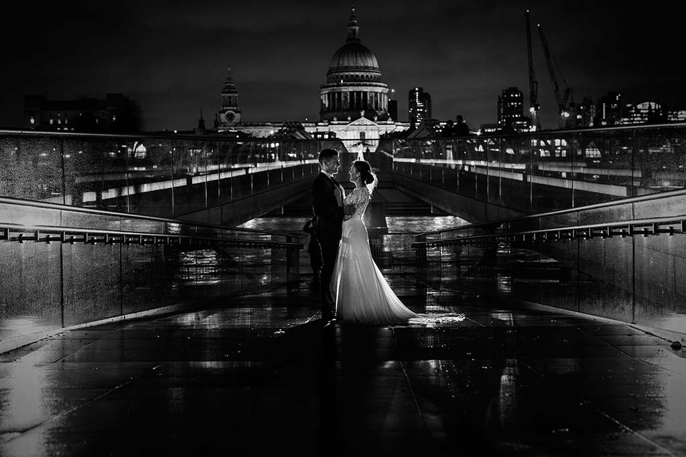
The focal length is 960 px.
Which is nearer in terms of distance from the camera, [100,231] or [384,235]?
[100,231]

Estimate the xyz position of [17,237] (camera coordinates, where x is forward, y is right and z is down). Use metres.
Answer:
(8.43, -2.85, 0.08)

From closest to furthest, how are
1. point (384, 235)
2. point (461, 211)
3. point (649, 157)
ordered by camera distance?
point (649, 157), point (461, 211), point (384, 235)

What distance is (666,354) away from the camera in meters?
7.65

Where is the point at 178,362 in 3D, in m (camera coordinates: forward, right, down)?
(7.39, -1.26, 1.03)

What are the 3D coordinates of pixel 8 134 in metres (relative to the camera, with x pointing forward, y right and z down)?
(11.73, -4.08, -1.15)

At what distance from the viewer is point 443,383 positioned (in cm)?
644

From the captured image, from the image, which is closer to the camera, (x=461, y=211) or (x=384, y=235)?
(x=461, y=211)

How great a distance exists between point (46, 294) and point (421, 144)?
1262 inches

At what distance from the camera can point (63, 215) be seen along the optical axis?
32.0 ft

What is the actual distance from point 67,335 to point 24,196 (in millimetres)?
3567

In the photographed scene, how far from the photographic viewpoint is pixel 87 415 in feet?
18.2

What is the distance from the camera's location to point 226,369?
7.09 metres

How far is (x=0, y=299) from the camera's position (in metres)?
8.20

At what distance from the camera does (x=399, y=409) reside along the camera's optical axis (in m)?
5.63

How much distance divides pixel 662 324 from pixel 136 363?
4.80 metres

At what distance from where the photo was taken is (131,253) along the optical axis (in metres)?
11.4

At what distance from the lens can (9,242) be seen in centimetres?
833

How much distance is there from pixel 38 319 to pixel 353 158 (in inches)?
1882

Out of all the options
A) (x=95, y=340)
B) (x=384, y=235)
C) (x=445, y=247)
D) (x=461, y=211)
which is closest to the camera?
(x=95, y=340)

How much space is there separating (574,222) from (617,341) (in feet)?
12.8

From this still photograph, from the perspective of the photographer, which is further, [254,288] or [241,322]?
[254,288]

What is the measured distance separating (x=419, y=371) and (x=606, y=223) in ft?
14.5
